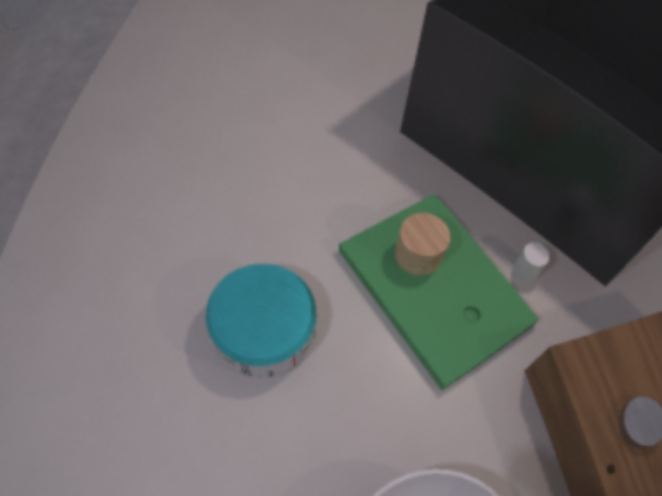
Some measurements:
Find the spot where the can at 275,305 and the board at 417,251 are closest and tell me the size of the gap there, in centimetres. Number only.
4.8
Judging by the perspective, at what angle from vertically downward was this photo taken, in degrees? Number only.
31
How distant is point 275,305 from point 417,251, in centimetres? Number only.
11.8
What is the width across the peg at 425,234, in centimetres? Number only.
4.1
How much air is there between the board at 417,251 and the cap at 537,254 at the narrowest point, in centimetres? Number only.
1.7
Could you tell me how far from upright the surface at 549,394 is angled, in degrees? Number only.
0
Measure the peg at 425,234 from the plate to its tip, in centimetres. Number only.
3.2
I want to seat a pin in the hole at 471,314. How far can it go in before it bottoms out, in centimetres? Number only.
0.4
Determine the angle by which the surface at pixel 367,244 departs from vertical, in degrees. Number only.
90
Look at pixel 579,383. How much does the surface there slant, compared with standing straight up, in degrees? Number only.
90
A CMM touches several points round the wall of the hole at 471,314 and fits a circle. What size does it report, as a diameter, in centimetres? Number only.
1.5
